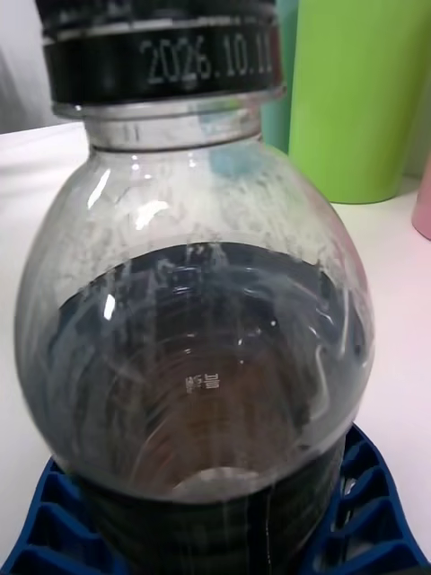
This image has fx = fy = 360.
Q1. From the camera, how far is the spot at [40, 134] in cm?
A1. 81.6 cm.

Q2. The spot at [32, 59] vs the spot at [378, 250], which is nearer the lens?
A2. The spot at [378, 250].

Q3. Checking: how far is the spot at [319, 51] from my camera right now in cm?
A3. 36.6 cm.

